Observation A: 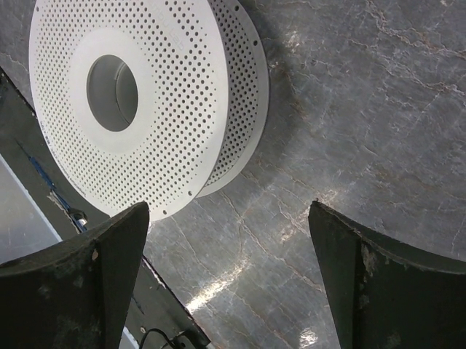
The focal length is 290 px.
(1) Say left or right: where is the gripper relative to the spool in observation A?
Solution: right
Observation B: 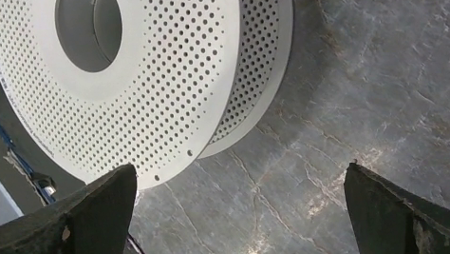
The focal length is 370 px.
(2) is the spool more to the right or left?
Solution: left
